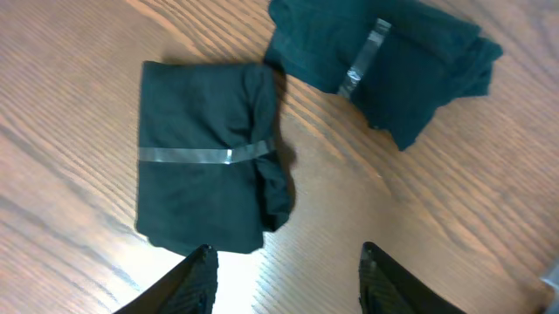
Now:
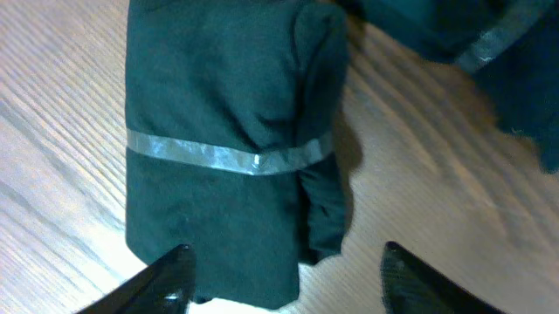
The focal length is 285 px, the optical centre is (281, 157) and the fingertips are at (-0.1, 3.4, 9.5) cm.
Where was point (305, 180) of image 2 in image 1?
[259, 165]
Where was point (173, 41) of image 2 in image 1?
[173, 91]
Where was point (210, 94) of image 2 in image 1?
[197, 118]
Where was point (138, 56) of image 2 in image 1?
[149, 100]
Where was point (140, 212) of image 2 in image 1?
[150, 202]
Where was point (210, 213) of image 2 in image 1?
[200, 194]
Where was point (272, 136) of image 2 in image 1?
[237, 138]
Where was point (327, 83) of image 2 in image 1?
[266, 108]
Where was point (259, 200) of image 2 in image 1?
[231, 179]
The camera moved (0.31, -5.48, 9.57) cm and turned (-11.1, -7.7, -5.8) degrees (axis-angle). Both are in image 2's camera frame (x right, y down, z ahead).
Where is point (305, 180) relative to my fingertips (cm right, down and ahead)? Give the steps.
In image 1: (259, 165)
Lens distortion: small
With the camera's turn undone = (259, 165) rotated by (11.1, 7.7, 5.8) degrees = (300, 109)
Shift in y = 109 - 180 = -71 px
Pixels from centre = 109 - 157 = -48 px
Depth = (focal length × move down - pixels from centre × move ahead) / shift = (285 × (-5.48) - (-48) × 9.57) / (-71) = (-1561.8 - (-459.36)) / (-71) = -1102.44 / (-71) = 15.5 cm
Right of the camera = (x - centre x) × depth / focal length = (305 - 281) × 15.5 / 285 = 1.3 cm
Down from the camera = (y - centre y) × depth / focal length = (180 - 157) × 15.5 / 285 = 1.3 cm
From the fingertips = (right, down, depth) - fingertips = (1.3, 1.3, 15.5) - (-0.1, 3.4, 9.5) = (1.4, -2.1, 6.0) cm
If I closed now, would that point be between the fingertips? no
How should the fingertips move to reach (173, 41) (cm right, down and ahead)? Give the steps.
In image 1: (173, 91)
Lens distortion: small
With the camera's turn undone = (173, 91) rotated by (11.1, 7.7, 5.8) degrees = (219, 24)
Shift in x = 219 - 173 = 46 px
Pixels from centre = 219 - 281 = -62 px
Depth = (focal length × move right - pixels from centre × move ahead) / shift = (285 × 0.31 - (-62) × 9.57) / 46 = (88.35 - (-593.34)) / 46 = 681.69 / 46 = 14.8 cm
Right of the camera = (x - centre x) × depth / focal length = (173 - 281) × 14.8 / 285 = -5.6 cm
Down from the camera = (y - centre y) × depth / focal length = (41 - 157) × 14.8 / 285 = -6.0 cm
From the fingertips = (right, down, depth) - fingertips = (-5.6, -6.0, 14.8) - (-0.1, 3.4, 9.5) = (-5.5, -9.4, 5.3) cm
If I closed now, would that point be between the fingertips? no
